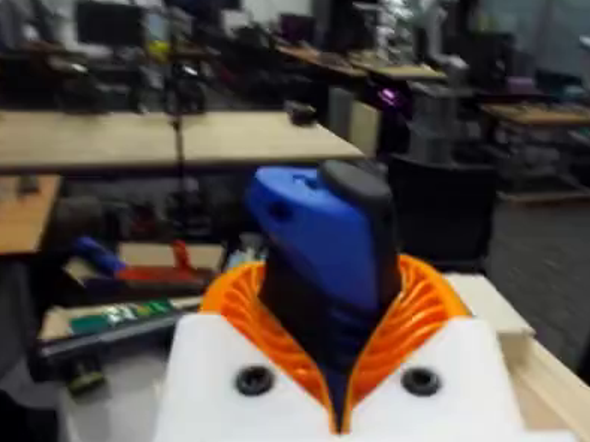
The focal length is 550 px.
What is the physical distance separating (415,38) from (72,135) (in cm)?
345.6

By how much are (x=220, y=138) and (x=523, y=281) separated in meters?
1.76

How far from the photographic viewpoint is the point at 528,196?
13.187ft

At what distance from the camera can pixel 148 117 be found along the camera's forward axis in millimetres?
3034

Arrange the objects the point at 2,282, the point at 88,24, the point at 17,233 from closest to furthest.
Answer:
the point at 17,233 → the point at 2,282 → the point at 88,24

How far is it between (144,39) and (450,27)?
8.598ft

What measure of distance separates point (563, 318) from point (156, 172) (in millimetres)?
1986

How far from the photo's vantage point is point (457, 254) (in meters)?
1.97

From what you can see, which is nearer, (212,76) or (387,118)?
(387,118)

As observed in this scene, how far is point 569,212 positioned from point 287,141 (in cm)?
253.5

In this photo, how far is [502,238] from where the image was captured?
11.316ft

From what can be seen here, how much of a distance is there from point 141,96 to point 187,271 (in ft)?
8.27

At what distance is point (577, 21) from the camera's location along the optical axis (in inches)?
196.11

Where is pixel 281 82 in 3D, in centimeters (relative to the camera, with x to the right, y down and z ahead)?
(-12.6, -133.8, 531.9)

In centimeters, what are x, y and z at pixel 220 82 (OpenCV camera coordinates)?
(-72.8, -135.8, 543.1)

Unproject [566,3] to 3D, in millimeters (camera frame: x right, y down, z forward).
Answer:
(2527, -2024, 4976)

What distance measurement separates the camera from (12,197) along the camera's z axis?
5.781 ft

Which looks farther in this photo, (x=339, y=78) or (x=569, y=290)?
(x=339, y=78)

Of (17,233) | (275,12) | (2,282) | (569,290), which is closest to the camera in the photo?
(17,233)

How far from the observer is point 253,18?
17.782ft

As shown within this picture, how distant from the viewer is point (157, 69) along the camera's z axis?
3868 mm

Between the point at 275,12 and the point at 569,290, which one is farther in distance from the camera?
the point at 275,12

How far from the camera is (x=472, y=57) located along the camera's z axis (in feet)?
14.78
